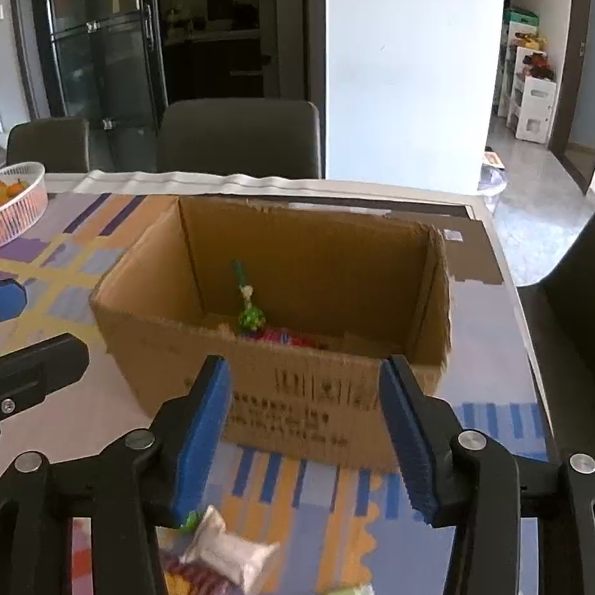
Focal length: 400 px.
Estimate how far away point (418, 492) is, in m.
0.07
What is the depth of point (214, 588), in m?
0.20
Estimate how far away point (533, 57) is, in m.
2.83
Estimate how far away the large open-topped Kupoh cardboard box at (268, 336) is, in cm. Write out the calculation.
Real size ≈ 20.2 cm
Endpoints: (254, 446), (285, 206)
Apparent size = √((285 − 254)² + (446 − 206)²) = 242 px
Distance from the camera = focal length × real size / apparent size = 400 × 20.2 / 242 = 33.4 cm
